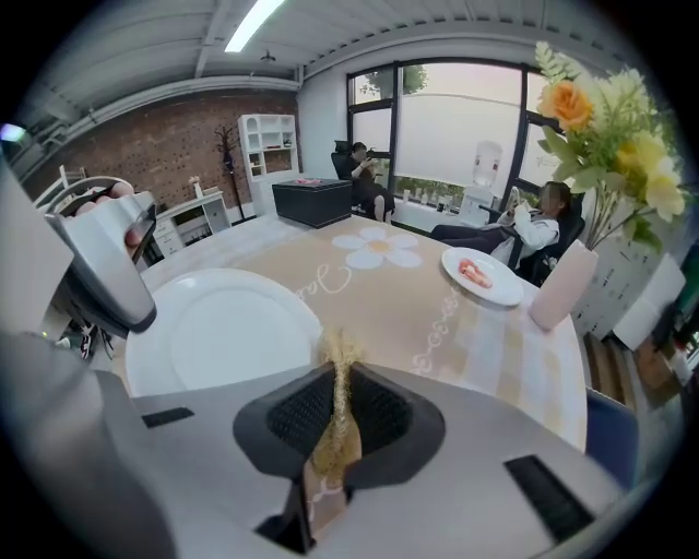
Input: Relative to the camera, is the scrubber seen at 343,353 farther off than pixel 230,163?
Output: no
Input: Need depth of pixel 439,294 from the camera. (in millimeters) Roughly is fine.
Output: 207
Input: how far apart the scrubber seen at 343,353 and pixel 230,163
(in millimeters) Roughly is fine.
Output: 3397
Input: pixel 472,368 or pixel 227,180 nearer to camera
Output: pixel 472,368
